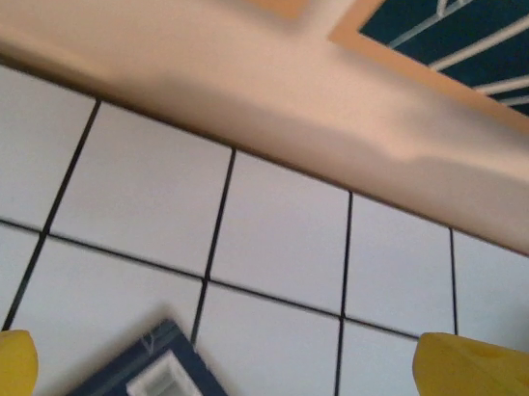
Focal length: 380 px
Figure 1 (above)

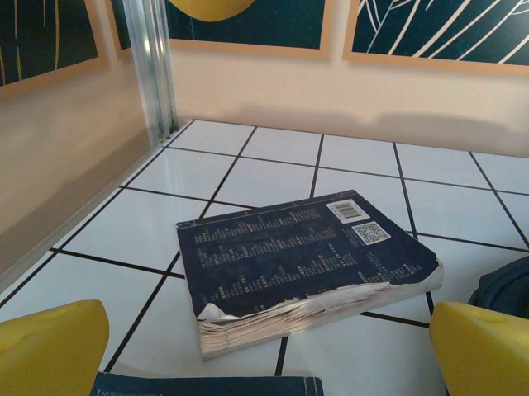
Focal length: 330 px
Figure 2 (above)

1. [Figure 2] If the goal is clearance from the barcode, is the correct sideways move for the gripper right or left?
left
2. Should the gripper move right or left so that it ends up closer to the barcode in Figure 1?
left
